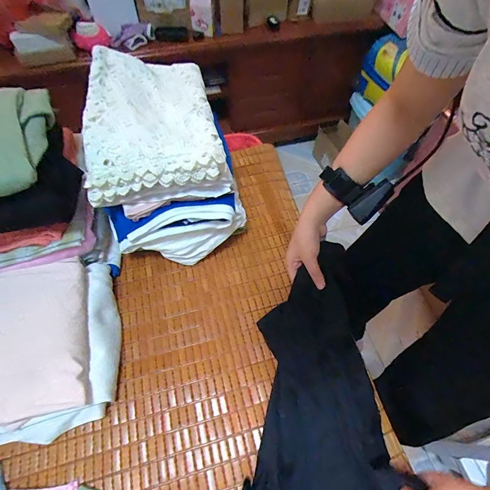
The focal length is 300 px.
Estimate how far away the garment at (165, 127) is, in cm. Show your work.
Edge pixels: (101, 46), (101, 208)
Physical span ≈ 29.9 cm
Apparent span = 208 − 46 = 162 px
Distance from the camera = focal length × physical span / apparent span = 300 × 29.9 / 162 = 55.4 cm
